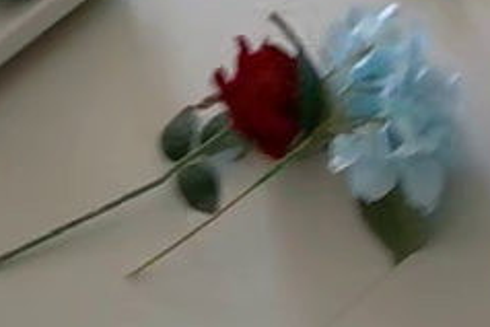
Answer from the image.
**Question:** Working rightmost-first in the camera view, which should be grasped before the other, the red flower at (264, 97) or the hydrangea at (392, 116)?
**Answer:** The hydrangea.

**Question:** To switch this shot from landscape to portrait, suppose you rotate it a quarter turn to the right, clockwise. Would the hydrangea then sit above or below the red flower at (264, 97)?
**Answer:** Below.

